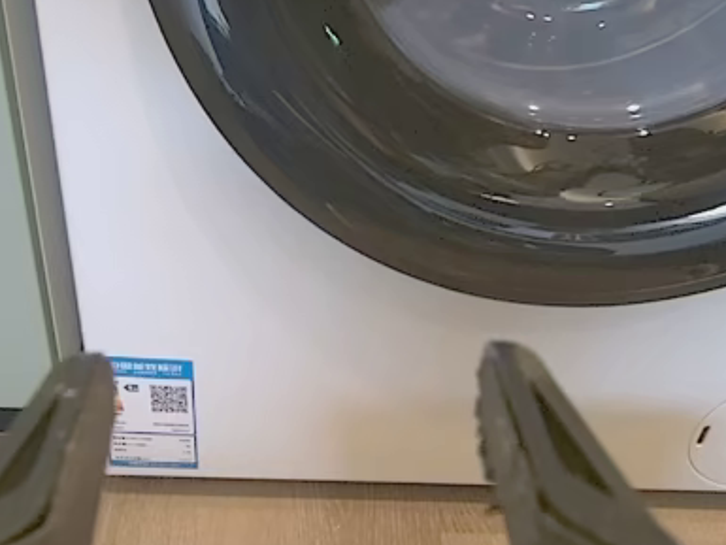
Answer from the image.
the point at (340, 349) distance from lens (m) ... 0.621
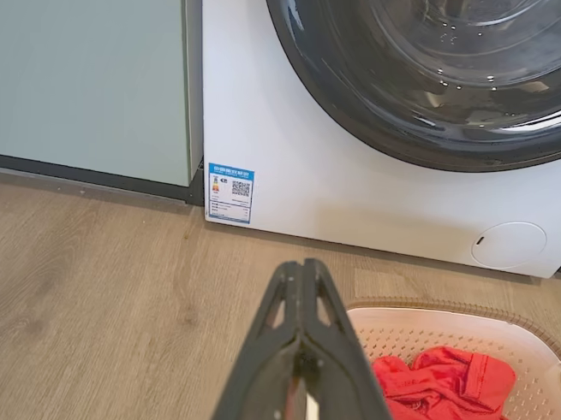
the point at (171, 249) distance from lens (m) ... 0.685
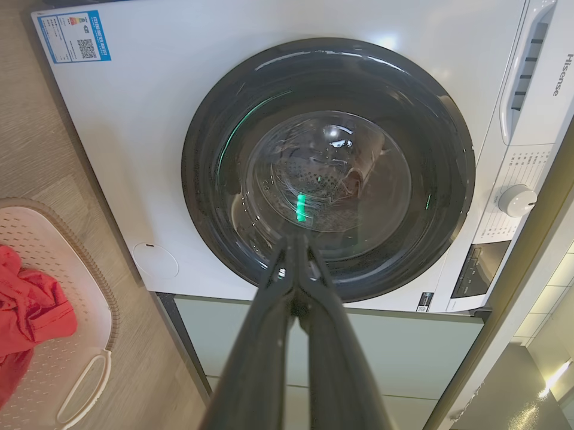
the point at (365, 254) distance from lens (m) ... 0.560
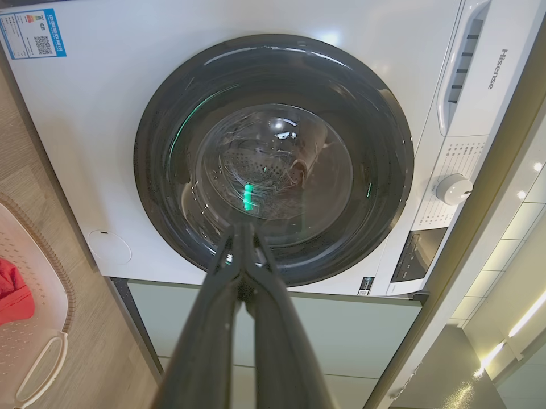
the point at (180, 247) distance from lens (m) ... 0.562
